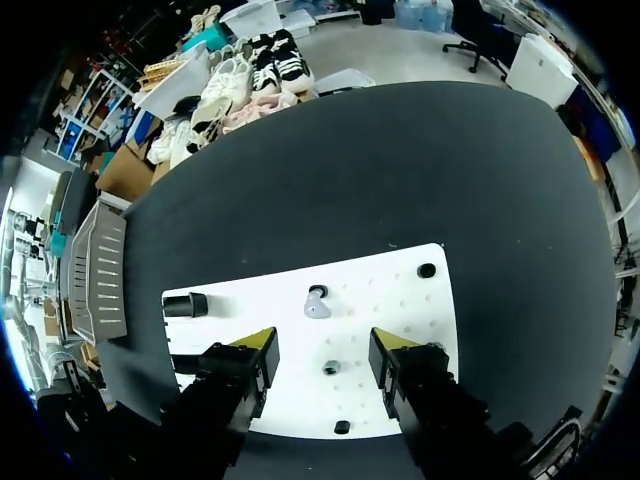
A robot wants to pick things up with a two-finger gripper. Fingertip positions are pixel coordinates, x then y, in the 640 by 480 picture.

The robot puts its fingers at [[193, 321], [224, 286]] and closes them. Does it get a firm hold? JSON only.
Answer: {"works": true}

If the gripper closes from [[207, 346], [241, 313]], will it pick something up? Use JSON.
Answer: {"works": false, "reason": "misses"}

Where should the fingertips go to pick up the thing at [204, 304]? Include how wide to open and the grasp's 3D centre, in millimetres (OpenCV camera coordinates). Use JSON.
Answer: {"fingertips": [[200, 283], [216, 324]], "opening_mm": 43, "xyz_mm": [-109, 49, 172]}

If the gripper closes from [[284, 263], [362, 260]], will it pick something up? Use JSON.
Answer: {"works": false, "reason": "misses"}

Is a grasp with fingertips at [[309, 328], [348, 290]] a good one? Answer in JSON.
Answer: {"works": true}

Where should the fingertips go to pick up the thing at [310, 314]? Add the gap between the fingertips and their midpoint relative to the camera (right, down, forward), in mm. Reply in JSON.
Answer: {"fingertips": [[291, 309], [354, 289]], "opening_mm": 50, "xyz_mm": [-2, 36, 150]}

